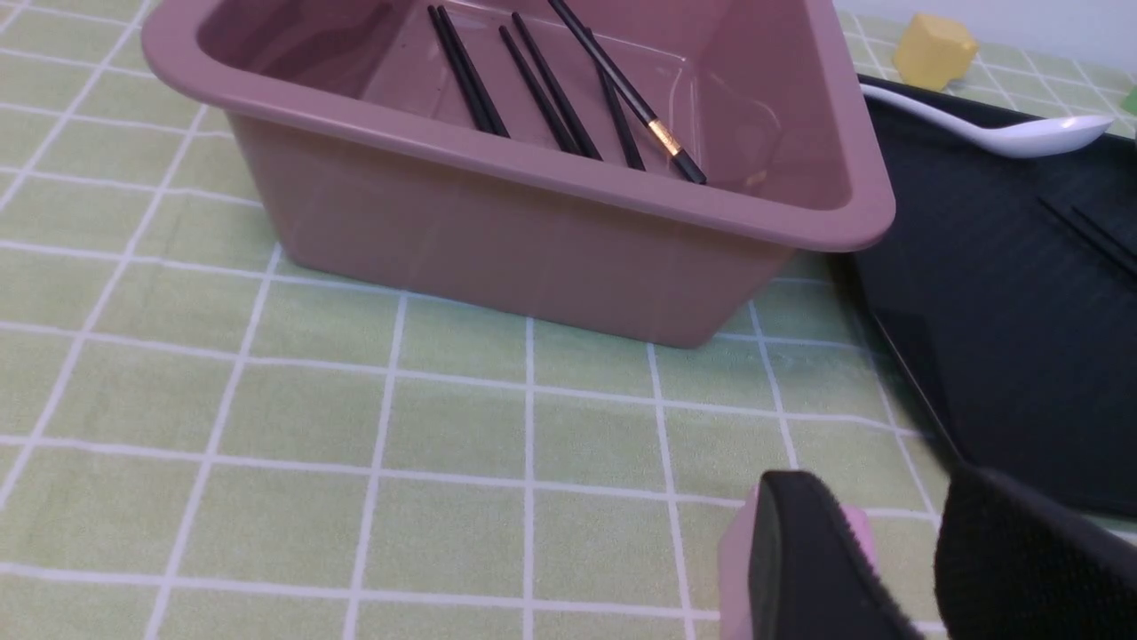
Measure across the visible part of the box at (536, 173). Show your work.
Actual span ≈ 20.5 cm
Opposite edges: (250, 173), (886, 173)
Span in the image = 886 - 250 = 636 px
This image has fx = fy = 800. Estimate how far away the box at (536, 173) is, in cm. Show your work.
Distance = focal length × actual span / span in the image = 800 × 20.5 / 636 = 25.8 cm
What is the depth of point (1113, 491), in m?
0.32
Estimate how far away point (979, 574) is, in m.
0.11
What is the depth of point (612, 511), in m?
0.27
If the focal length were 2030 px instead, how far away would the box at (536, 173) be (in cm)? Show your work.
Distance = focal length × actual span / span in the image = 2030 × 20.5 / 636 = 65.4 cm
